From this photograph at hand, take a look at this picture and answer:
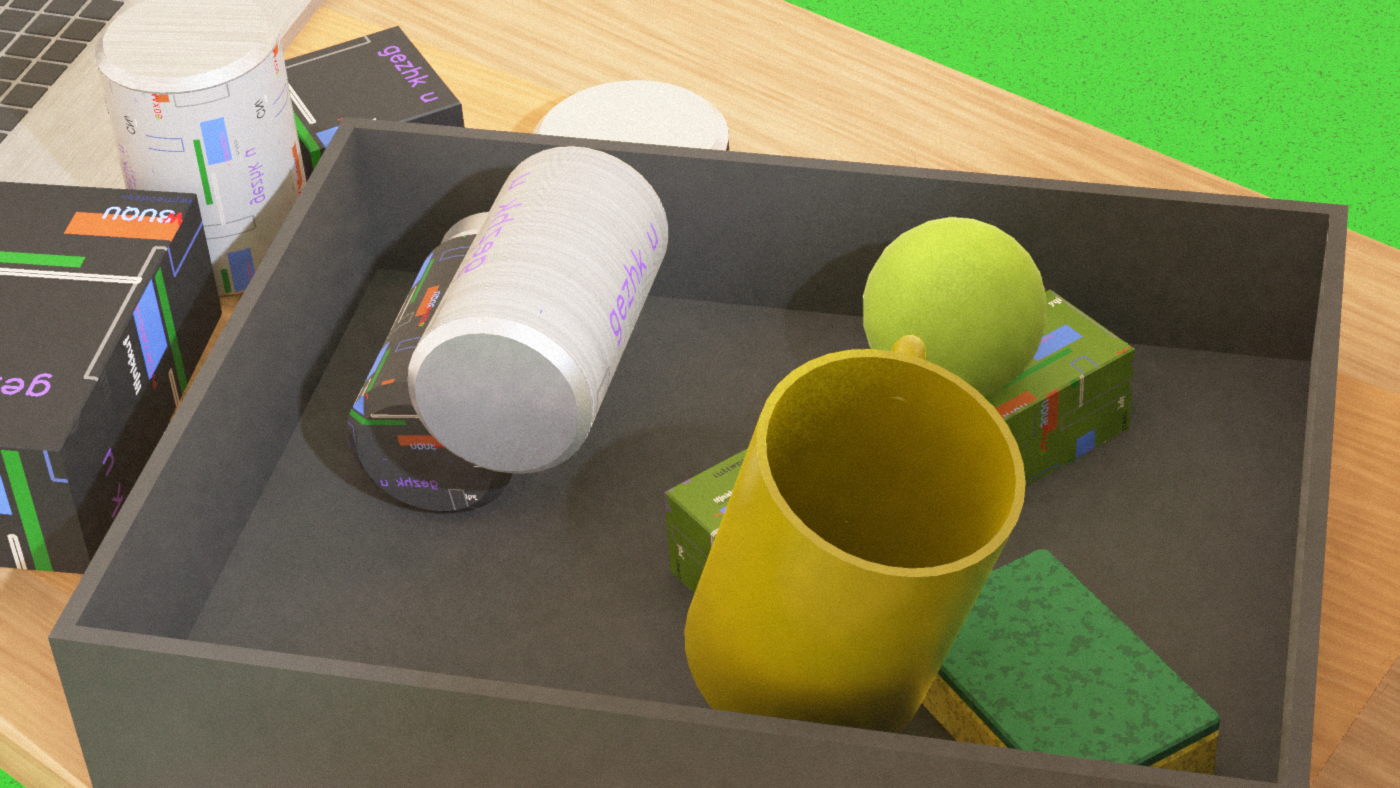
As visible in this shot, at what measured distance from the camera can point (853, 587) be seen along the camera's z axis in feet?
2.548

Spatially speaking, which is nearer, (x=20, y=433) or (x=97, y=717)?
(x=97, y=717)

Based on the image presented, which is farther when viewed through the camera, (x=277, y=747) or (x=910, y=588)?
(x=277, y=747)

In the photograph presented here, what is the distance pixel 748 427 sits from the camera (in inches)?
40.44

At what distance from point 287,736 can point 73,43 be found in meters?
0.501

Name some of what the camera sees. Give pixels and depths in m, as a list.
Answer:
- mug [875,497]: 0.873 m
- can [540,311]: 0.896 m

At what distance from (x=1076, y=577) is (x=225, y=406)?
31.6 centimetres

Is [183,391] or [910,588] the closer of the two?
[910,588]

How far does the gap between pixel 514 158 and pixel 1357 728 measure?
1.310 feet

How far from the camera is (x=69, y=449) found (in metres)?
0.955

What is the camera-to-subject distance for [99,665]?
860 millimetres

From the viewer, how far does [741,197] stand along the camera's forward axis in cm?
105.0

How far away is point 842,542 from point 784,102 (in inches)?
14.07

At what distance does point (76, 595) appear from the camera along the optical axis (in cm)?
87.1

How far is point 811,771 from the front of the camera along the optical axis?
815 millimetres

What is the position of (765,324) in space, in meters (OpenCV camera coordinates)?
(0.027, -0.028, 1.075)

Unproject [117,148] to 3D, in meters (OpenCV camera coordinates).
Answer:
(-0.239, -0.101, 1.084)

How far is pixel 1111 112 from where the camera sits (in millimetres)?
2543
